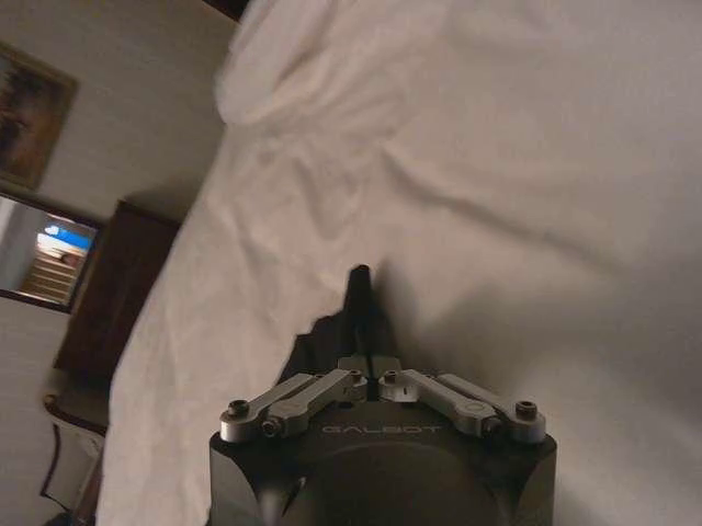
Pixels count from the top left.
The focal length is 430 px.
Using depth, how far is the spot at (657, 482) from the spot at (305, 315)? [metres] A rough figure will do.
~0.32 m.

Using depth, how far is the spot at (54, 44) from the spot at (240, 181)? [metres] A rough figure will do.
~2.80 m.

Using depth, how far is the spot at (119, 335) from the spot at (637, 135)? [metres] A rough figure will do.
~2.99 m.

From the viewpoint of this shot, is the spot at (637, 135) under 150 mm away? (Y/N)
N.

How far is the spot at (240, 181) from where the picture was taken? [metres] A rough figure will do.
~0.74 m.

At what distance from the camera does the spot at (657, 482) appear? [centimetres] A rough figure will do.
~15 cm.

